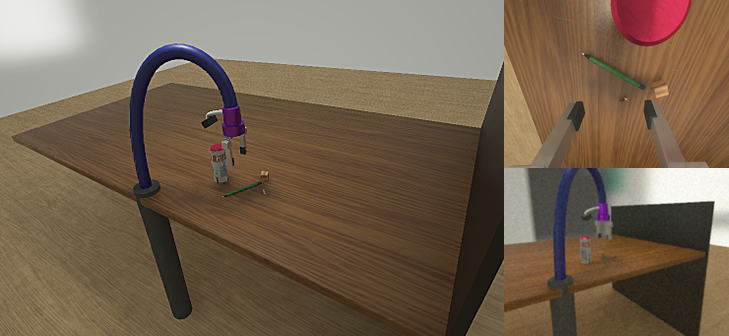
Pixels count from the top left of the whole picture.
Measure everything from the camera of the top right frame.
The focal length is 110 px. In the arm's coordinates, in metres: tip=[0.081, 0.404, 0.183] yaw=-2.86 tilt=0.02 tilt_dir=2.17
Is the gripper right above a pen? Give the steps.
Pen: at (614, 71)
Where the gripper would land: (616, 67)
Gap right in the image ≈ -0.005 m
Gap up in the image ≈ -0.003 m
Image right, in the arm's axes = (cos(yaw), sin(yaw)) = (cos(-2.86), sin(-2.86)) = (-0.961, -0.278)
Image up, in the arm's axes = (-sin(yaw), cos(yaw)) = (0.278, -0.961)
Move = gap right * image right + gap up * image up = -0.005 * (-0.961, -0.278) + (-0.003) * (0.278, -0.961) = (0.004, 0.004) m
Target = tip + move = (0.081, 0.404) + (0.004, 0.004) = (0.085, 0.408) m
Length of the move = sqrt(0.004^2 + 0.004^2) = 0.006 m
Lined up (within 0.02 m)? 0.006 < 0.02, so yes
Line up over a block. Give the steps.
Block: at (660, 89)
Where the gripper would land: (616, 67)
Gap right in the image ≈ 0.088 m
Gap up in the image ≈ -0.038 m
Image right, in the arm's axes = (cos(yaw), sin(yaw)) = (cos(-2.86), sin(-2.86)) = (-0.961, -0.278)
Image up, in the arm's axes = (-sin(yaw), cos(yaw)) = (0.278, -0.961)
Move = gap right * image right + gap up * image up = 0.088 * (-0.961, -0.278) + (-0.038) * (0.278, -0.961) = (-0.095, 0.012) m
Target = tip + move = (0.081, 0.404) + (-0.095, 0.012) = (-0.014, 0.416) m
Length of the move = sqrt((-0.095)^2 + 0.012^2) = 0.096 m
Lined up before moving (within 0.02 m)? 0.096 >= 0.02, so no
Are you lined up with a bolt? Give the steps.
Bolt: at (623, 100)
Where the gripper would land: (616, 67)
Gap right in the image ≈ 0.013 m
Gap up in the image ≈ -0.079 m
Image right, in the arm's axes = (cos(yaw), sin(yaw)) = (cos(-2.86), sin(-2.86)) = (-0.961, -0.278)
Image up, in the arm's axes = (-sin(yaw), cos(yaw)) = (0.278, -0.961)
Move = gap right * image right + gap up * image up = 0.013 * (-0.961, -0.278) + (-0.079) * (0.278, -0.961) = (-0.034, 0.072) m
Target = tip + move = (0.081, 0.404) + (-0.034, 0.072) = (0.047, 0.476) m
Length of the move = sqrt((-0.034)^2 + 0.072^2) = 0.080 m
Lined up (within 0.02 m)? 0.080 >= 0.02, so no
